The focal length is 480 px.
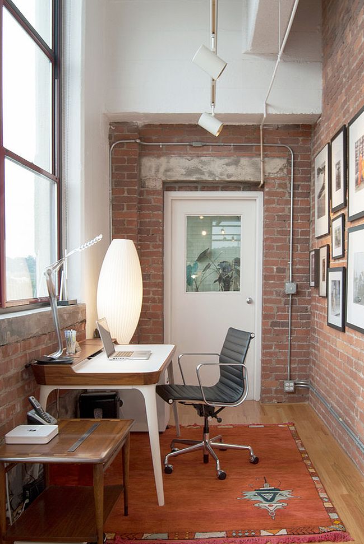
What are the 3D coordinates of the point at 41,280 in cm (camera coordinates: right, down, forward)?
(-100, 6, 346)

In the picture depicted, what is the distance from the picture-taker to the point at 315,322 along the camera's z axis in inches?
183

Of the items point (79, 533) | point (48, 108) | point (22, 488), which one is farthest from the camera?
point (48, 108)

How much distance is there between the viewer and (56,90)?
3.83m

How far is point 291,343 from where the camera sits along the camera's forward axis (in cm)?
486

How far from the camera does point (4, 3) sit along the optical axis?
285 centimetres

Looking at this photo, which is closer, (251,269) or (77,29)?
(77,29)

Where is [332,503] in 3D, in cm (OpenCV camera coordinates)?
(87, 133, 276)

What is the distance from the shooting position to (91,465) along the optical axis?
2.69m

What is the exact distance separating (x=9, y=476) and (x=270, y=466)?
171cm

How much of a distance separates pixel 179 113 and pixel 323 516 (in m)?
3.53

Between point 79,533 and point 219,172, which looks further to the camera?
point 219,172

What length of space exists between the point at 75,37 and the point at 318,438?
377 centimetres

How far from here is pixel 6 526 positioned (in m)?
2.21

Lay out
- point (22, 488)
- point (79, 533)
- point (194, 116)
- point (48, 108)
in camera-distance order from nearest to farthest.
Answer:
1. point (79, 533)
2. point (22, 488)
3. point (48, 108)
4. point (194, 116)

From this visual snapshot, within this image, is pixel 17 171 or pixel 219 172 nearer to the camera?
pixel 17 171

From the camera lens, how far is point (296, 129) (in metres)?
4.84

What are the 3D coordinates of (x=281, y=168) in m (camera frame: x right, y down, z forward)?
(1.01, -1.05, 4.85)

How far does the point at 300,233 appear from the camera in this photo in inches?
191

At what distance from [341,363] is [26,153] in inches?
108

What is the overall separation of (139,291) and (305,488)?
6.64ft

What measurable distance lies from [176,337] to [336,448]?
6.57 ft

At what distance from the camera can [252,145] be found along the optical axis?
487 cm
